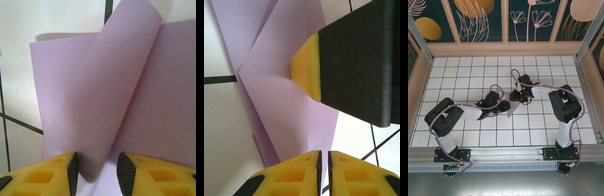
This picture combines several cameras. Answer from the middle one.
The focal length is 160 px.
How distant is the paper at 282,98 from the gripper fingertips? A rough figure will do.
Answer:
Approx. 52 millimeters
